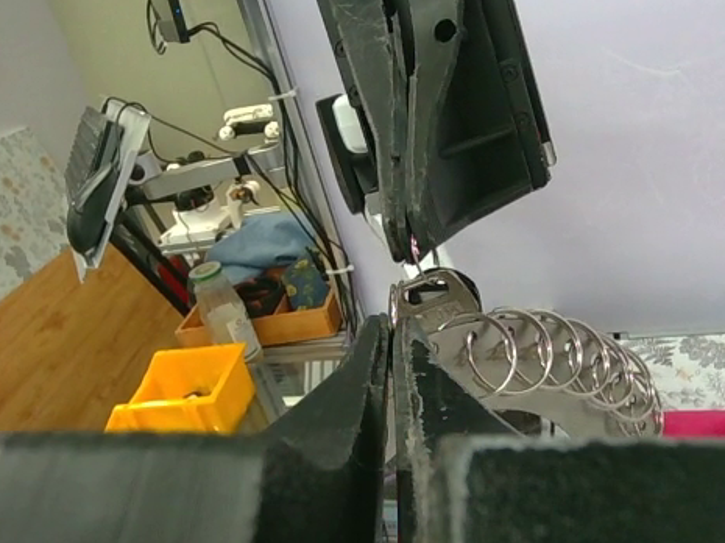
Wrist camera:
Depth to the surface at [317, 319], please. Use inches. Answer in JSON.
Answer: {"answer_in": 36.8}
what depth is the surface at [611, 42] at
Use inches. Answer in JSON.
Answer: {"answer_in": 26.1}
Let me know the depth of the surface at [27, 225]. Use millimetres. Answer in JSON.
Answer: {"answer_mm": 2258}
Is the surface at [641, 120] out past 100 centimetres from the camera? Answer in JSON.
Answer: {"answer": false}
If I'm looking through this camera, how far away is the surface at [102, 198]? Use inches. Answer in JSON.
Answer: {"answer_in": 25.9}
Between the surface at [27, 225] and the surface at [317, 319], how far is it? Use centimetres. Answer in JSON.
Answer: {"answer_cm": 176.4}
